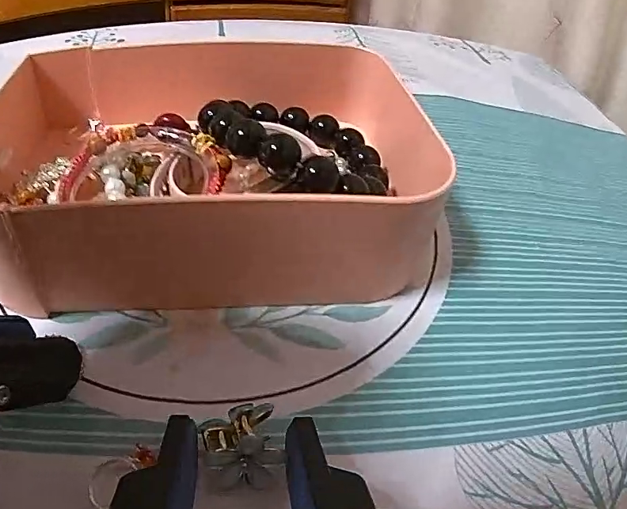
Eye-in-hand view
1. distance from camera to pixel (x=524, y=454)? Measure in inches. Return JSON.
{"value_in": 5.9}
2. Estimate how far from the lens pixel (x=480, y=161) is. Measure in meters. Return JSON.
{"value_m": 0.285}
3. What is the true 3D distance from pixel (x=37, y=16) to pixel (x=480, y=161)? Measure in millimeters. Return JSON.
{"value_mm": 1007}
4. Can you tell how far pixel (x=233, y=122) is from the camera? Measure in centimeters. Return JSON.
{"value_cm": 19.6}
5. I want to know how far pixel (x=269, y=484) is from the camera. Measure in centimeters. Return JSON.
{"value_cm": 13.1}
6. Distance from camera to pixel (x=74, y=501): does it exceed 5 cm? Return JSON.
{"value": true}
